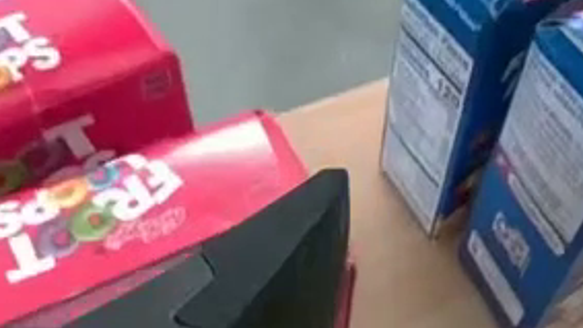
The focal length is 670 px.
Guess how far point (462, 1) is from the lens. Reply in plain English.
Point (462, 1) sits 16.8 cm from the camera.

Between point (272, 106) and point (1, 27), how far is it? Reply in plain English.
The distance separating point (1, 27) and point (272, 106) is roughly 146.7 cm.

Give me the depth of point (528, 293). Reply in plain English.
The camera is separated from point (528, 293) by 19.9 cm.

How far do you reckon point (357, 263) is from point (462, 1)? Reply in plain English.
The straight-line distance between point (357, 263) and point (462, 1) is 11.6 cm.

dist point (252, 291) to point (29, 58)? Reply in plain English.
Point (29, 58) lies at a distance from point (252, 291) of about 9.4 cm.

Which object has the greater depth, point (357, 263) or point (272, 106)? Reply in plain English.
Of point (357, 263) and point (272, 106), the one farther from the camera is point (272, 106).

